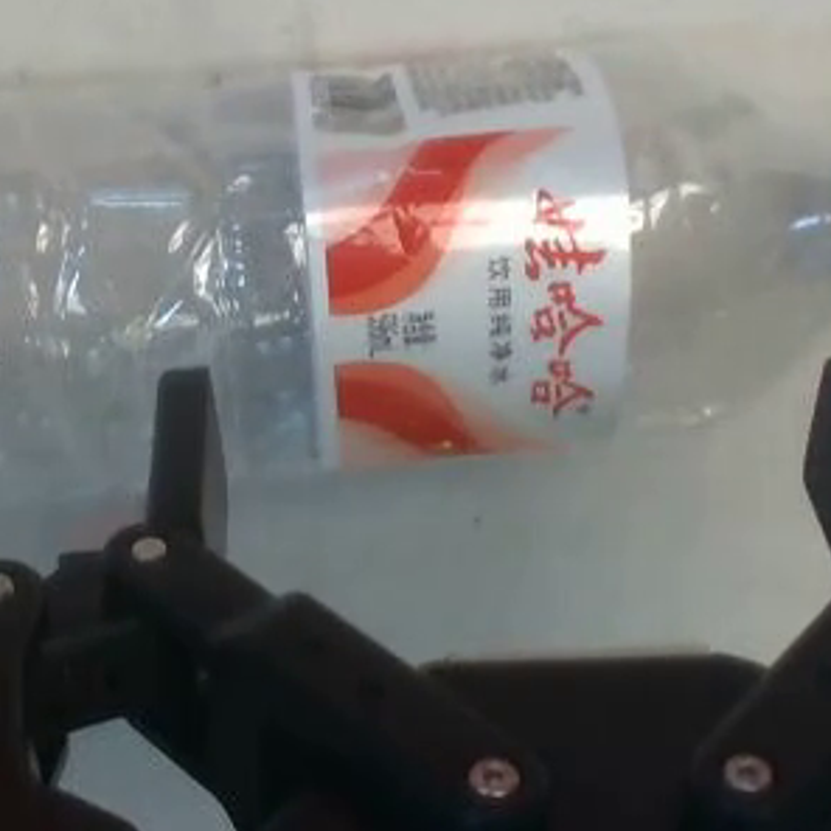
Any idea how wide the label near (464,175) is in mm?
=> 47 millimeters
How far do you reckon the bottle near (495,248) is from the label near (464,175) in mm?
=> 12 millimeters
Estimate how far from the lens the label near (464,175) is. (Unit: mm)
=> 254 millimeters
